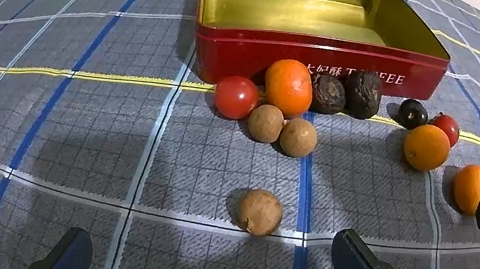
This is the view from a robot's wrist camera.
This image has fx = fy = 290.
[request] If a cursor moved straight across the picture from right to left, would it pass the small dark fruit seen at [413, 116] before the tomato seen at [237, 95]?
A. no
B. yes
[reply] B. yes
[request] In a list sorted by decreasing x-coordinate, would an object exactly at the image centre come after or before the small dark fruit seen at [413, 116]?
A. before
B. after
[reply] B. after
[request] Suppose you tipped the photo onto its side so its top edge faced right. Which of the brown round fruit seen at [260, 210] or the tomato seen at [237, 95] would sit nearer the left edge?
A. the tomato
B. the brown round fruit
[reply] B. the brown round fruit
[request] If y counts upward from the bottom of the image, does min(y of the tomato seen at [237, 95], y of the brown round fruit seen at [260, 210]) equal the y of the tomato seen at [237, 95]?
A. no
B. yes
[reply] A. no
